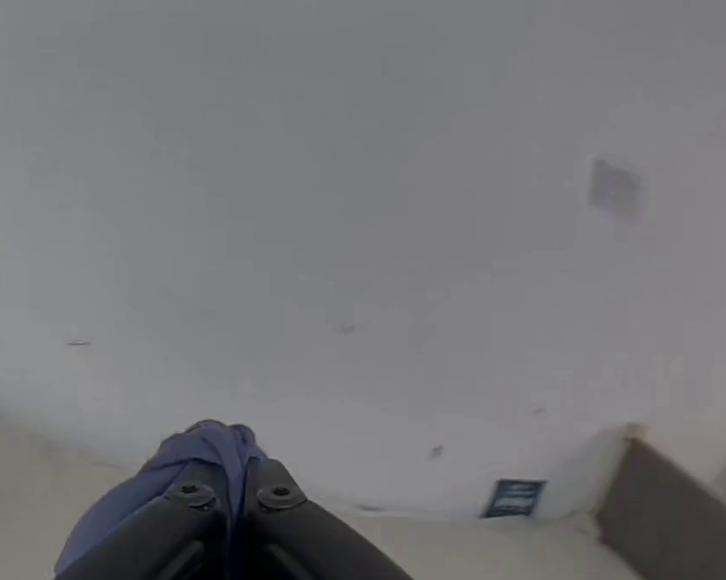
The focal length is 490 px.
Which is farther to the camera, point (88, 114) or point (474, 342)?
point (474, 342)

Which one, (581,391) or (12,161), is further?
(581,391)

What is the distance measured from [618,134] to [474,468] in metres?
1.01

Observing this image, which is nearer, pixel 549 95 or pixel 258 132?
pixel 258 132

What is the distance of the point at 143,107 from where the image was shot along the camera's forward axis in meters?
1.02

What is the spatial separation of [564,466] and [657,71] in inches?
47.23

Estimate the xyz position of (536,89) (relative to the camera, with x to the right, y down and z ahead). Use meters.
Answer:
(0.477, -0.507, 1.189)

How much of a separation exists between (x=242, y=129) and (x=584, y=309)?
1.03 metres

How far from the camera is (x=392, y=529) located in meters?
1.18

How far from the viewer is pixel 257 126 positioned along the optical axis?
3.530 ft

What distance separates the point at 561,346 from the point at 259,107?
3.322 ft

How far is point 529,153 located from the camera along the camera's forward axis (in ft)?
3.98

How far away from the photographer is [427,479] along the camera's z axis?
1.31m

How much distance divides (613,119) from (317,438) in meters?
1.18

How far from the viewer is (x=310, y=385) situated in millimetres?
1198

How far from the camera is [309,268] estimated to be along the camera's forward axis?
115.3 centimetres

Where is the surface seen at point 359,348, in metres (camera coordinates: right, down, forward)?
(-0.006, 0.145, 1.207)

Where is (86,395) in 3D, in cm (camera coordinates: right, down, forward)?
(-68.9, 28.7, 109.7)

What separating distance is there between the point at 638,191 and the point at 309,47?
1.00 m

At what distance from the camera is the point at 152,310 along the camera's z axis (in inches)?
43.21

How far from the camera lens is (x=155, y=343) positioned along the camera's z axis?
3.645 ft
